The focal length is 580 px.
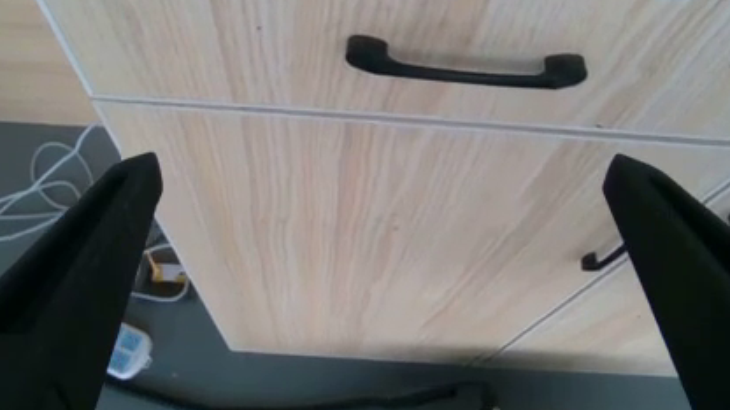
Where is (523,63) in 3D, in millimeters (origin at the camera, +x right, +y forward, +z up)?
(81, 298, 72)

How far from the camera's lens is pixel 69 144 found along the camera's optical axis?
1.030 metres

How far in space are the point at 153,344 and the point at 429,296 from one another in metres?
0.511

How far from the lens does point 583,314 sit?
0.674 metres

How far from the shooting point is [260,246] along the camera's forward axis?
52.1 centimetres

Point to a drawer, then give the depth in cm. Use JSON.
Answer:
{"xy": [309, 219], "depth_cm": 46.9}

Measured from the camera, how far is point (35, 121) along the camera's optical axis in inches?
41.05

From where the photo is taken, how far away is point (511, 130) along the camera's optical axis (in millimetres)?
350

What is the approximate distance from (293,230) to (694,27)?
321mm

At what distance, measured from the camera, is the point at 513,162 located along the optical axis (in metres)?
0.383

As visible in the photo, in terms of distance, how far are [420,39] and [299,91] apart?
0.252 ft

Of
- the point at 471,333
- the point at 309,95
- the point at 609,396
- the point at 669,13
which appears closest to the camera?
the point at 669,13

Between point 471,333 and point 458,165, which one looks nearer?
point 458,165

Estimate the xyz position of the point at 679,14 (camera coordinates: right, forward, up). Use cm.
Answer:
(14.1, 26.4, 8.6)

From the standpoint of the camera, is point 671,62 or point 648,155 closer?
point 671,62

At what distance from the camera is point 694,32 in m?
0.273

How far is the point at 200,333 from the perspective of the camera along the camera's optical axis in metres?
0.934

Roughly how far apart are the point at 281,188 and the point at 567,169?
0.651 ft
